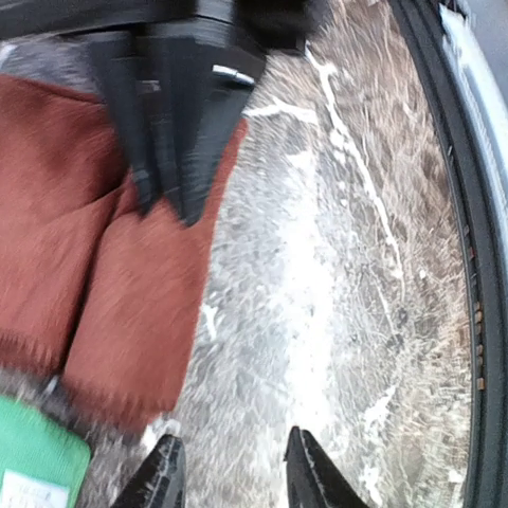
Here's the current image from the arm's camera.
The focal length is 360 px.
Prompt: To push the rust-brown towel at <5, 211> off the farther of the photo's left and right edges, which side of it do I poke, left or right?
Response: left

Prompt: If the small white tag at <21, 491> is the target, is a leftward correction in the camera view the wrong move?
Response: no

